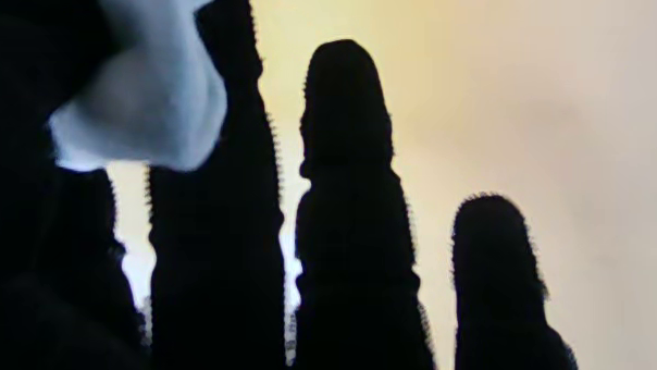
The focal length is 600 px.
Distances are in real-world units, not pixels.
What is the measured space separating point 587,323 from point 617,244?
94mm

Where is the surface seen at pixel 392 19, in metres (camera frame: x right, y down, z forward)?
(0.050, -0.137, 0.495)

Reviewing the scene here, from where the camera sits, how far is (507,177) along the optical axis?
0.57 meters

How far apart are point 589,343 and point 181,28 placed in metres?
0.66

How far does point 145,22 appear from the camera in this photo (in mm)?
92

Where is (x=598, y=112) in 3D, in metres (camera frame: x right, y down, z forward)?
(0.217, -0.062, 0.534)

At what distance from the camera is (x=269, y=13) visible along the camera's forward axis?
49.7 cm

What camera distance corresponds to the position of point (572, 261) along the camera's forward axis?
0.61m

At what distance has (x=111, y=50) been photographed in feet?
0.31

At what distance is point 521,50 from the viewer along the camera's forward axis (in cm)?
50.7

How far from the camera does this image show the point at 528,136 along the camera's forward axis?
54.7 centimetres

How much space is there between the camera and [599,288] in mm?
627

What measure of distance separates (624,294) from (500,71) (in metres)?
0.26

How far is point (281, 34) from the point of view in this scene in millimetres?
504

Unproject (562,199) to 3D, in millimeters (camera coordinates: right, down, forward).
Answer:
(202, 11, 579)
